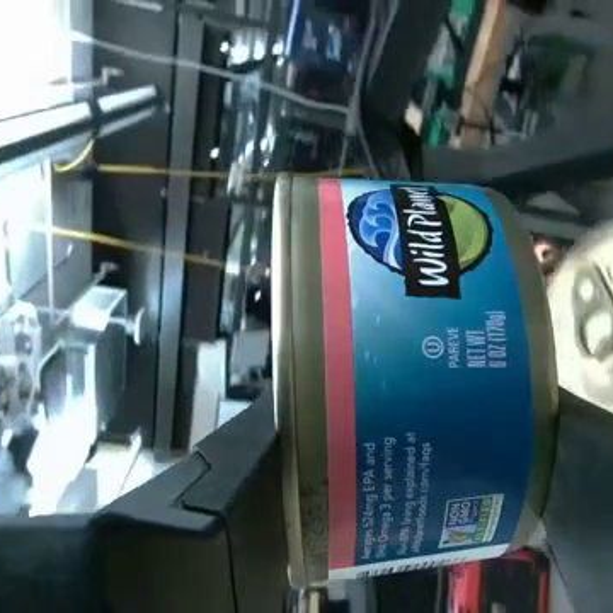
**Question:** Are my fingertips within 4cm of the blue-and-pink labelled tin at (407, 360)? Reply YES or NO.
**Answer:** YES

